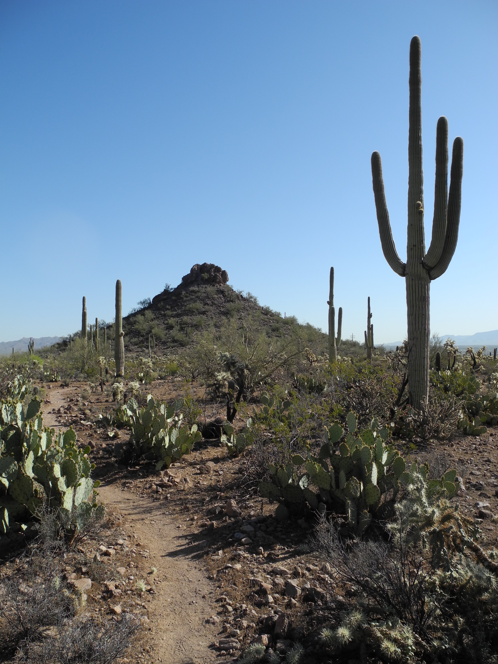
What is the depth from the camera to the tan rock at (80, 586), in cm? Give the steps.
Opposite edges: (67, 583), (91, 586)
True size parallel to the image plane ≈ 16.7 cm
Apparent size = √((91 − 67)² + (586 − 583)²) = 24 px
Focal length ≈ 540 px
Distance = focal length × true size ÷ apparent size = 540 × 16.7 ÷ 24 = 375.8 cm
